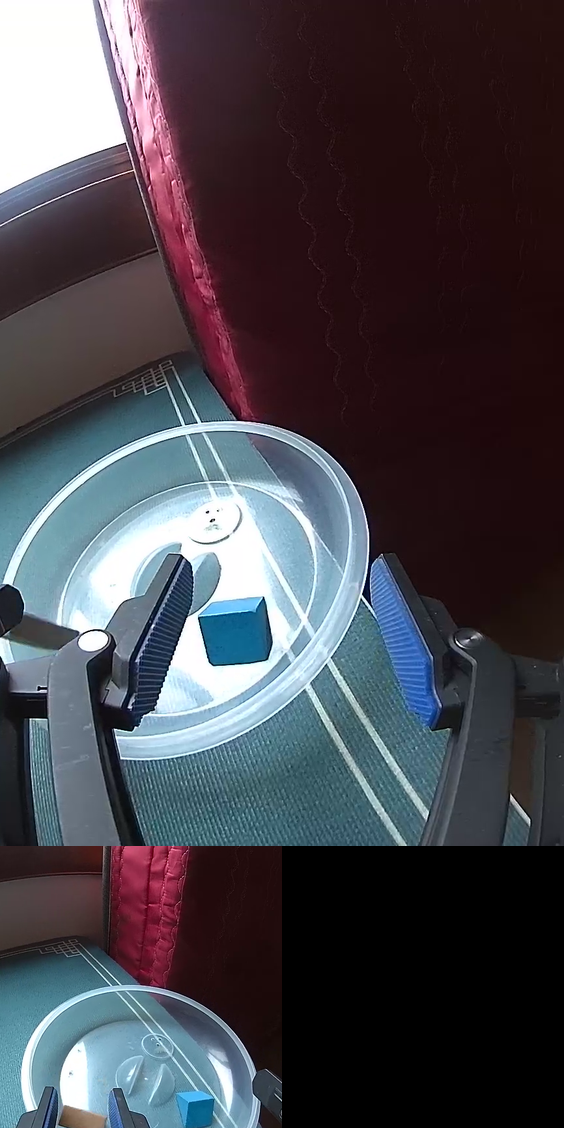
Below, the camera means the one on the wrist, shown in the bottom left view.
Query: Tell me the distance between the camera and the red curtain @ [191, 897].
Result: Roughly 25.1 cm.
Query: Tell me the distance between the camera and the cube @ [194, 1109].
Result: Roughly 17.5 cm.
Query: Now find how far the cube @ [194, 1109] is from the red curtain @ [191, 897].
Result: Roughly 22.4 cm.
Query: Please tell me the depth of the bowl @ [41, 1044] as seen from the camera.
Result: Roughly 18.7 cm.
Query: What distance is the spot at pixel [256, 1003] from the camera at?
Result: Roughly 46.7 cm.
Query: Say how far the bowl @ [41, 1044] is from the spot at pixel [147, 1090].
Result: Roughly 11.1 cm.
